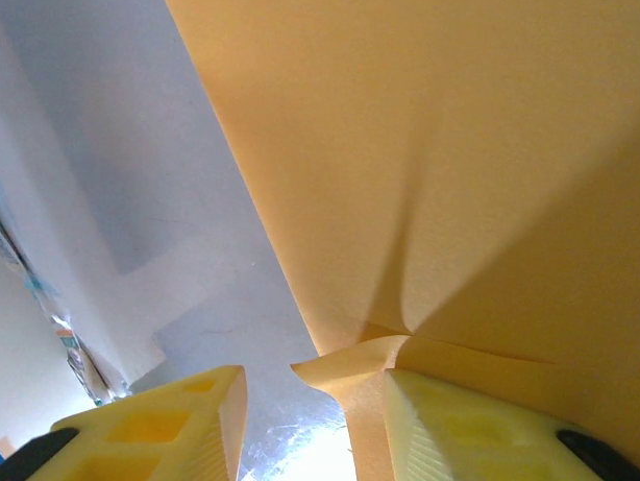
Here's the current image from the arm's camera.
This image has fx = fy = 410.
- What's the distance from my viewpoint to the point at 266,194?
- About 0.091 meters from the camera.
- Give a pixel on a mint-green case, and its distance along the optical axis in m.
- I can't answer that: there isn't a mint-green case in the photo.
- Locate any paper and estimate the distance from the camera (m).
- 451,146, 0.058 meters
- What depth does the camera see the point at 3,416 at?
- Estimated at 0.557 meters.
